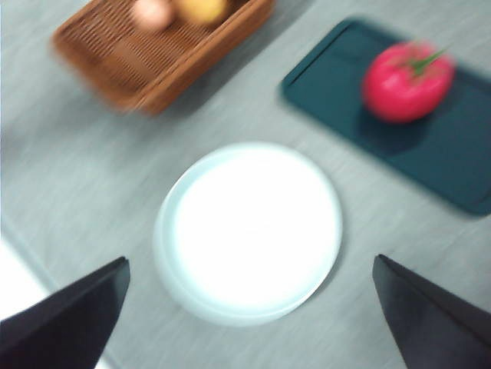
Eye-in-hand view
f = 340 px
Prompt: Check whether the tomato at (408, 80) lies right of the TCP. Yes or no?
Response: Yes

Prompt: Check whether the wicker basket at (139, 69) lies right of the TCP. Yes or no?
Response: No

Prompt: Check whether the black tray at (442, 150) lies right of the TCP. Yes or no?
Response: Yes

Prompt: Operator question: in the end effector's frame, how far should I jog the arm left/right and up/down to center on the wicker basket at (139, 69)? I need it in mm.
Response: Left: 154 millimeters, then up: 45 millimeters

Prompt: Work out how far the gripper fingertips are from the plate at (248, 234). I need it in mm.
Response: Roughly 241 millimeters

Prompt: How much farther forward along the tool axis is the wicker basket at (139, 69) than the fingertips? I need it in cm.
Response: Roughly 39.6 centimeters

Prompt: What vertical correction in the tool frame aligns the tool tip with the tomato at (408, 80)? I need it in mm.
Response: Up: 44 millimeters

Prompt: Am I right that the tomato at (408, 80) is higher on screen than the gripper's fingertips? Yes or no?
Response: Yes

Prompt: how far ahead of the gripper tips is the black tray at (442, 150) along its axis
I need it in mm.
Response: Roughly 246 millimeters

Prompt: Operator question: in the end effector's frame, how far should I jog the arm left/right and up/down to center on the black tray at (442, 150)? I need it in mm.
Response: Right: 199 millimeters, then down: 27 millimeters

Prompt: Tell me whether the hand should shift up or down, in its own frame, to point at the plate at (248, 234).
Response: Down

